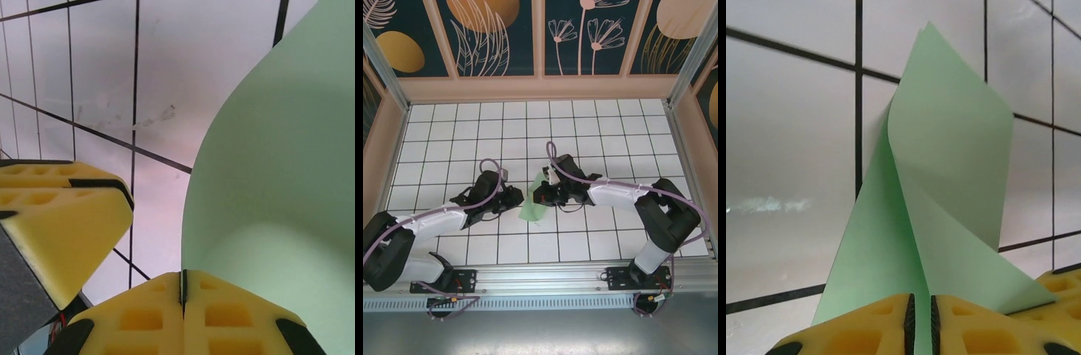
[request] Is the gap between the fingertips and the paper at (936, 192) smaller than 2 inches? Yes or no?
[reply] no
